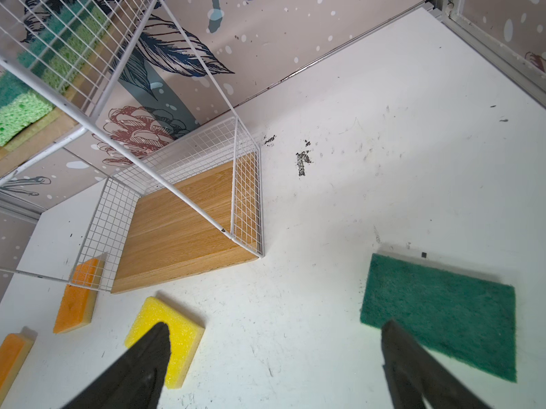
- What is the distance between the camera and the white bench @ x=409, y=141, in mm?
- It's 312 mm away.
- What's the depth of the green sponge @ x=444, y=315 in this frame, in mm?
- 203 mm, roughly.
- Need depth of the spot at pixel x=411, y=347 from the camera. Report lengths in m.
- Roughly 0.077 m.
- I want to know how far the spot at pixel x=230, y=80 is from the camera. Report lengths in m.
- Approximately 0.523 m.
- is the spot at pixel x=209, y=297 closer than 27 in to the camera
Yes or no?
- Yes
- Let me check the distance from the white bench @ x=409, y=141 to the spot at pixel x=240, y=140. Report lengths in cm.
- They're about 30.0 cm apart.
